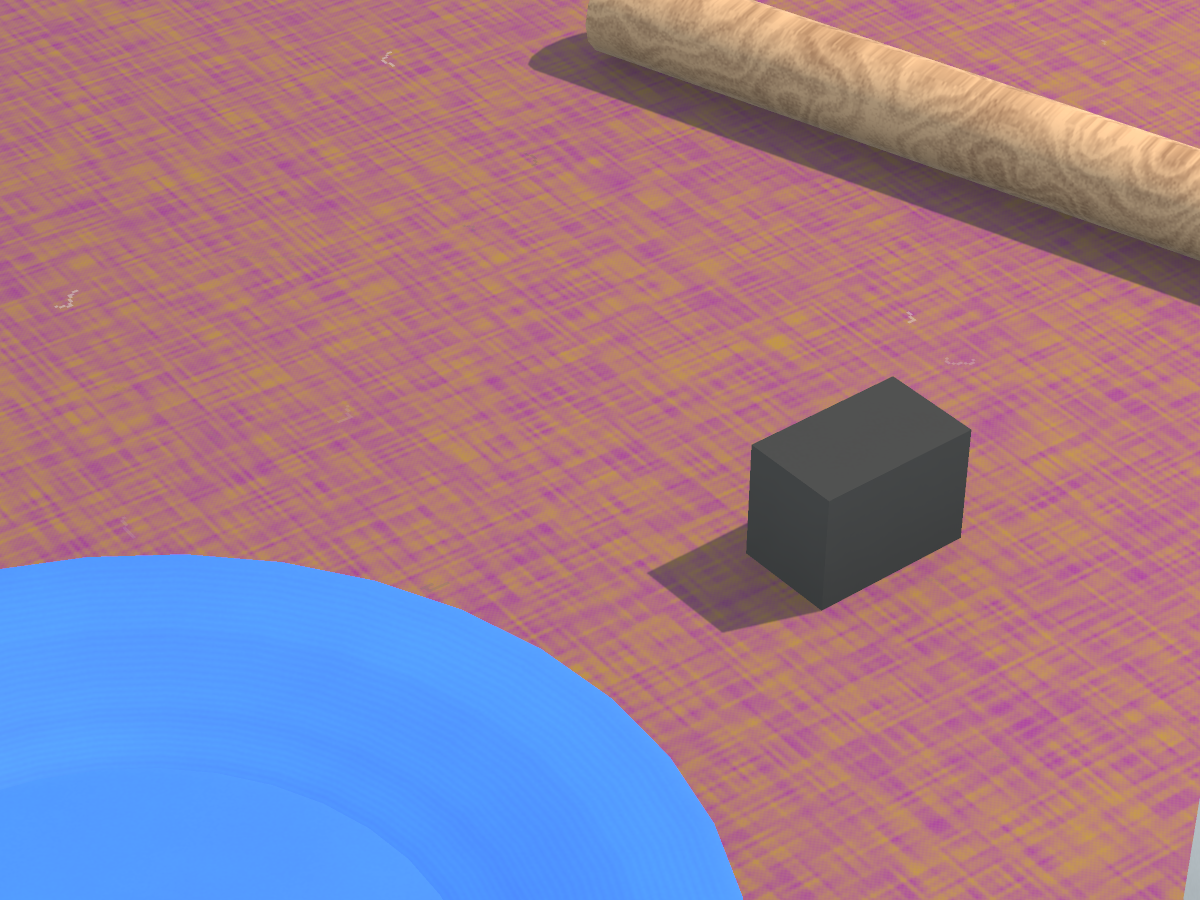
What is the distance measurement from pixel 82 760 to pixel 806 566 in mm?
154

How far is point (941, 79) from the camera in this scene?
2.691ft

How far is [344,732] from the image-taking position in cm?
65.2

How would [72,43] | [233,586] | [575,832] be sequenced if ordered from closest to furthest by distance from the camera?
[575,832] < [233,586] < [72,43]

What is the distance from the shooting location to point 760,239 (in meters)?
0.809

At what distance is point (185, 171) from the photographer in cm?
83.0

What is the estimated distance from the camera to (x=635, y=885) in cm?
61.3

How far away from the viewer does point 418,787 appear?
64.2 cm

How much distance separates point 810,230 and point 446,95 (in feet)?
0.357

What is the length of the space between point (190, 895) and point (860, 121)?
0.297 meters

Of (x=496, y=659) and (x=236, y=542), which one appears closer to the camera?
(x=496, y=659)

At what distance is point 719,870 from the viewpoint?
61.0 cm

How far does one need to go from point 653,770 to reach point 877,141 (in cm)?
24.8

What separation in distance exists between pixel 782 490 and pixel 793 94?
0.174 m

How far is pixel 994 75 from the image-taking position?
872 millimetres

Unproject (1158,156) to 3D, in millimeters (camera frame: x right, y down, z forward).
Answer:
(132, -69, 794)

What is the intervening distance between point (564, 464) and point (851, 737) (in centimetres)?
10.5

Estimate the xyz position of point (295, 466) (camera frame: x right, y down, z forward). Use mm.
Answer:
(-66, 4, 735)

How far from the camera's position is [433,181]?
828mm

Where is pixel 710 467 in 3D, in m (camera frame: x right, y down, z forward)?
(0.024, 0.004, 0.737)

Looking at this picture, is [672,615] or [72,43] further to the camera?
[72,43]

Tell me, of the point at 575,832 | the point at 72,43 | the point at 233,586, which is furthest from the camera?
the point at 72,43
